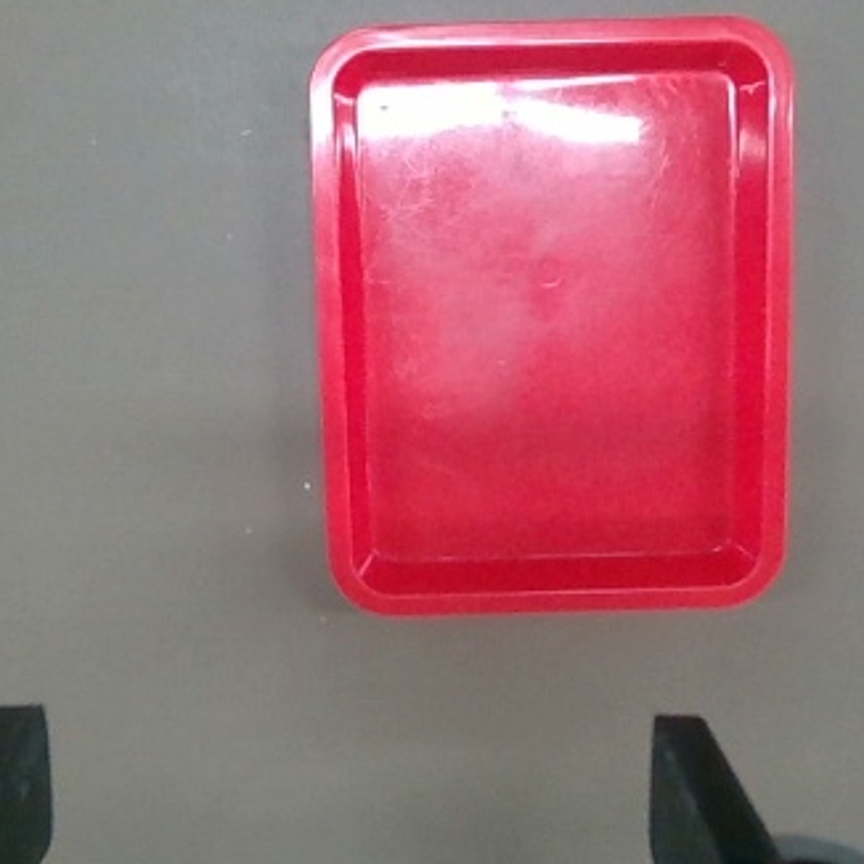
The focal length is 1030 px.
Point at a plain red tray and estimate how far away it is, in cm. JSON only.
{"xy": [555, 200], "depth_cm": 59.0}
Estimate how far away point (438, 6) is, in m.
0.578
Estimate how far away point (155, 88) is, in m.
0.586
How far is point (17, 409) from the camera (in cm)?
61.2
